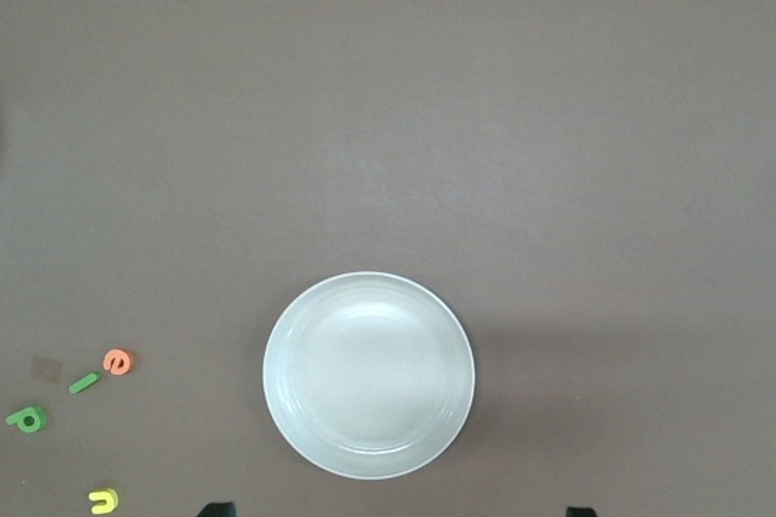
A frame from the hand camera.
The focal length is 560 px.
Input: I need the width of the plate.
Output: Approx. 19.7 centimeters.
